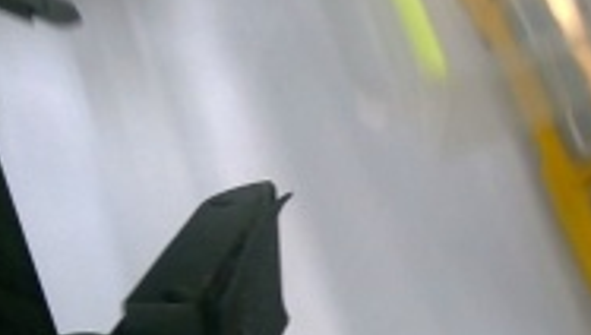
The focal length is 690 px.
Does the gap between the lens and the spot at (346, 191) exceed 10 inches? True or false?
True.
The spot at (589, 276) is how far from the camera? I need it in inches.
Approximately 14.5 inches.
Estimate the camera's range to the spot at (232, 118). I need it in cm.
Its depth is about 43.6 centimeters.
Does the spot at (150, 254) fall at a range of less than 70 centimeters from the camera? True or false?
True.
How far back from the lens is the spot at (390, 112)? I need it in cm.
Roughly 42.4 centimeters from the viewpoint.
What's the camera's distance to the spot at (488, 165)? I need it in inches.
16.1 inches, roughly.
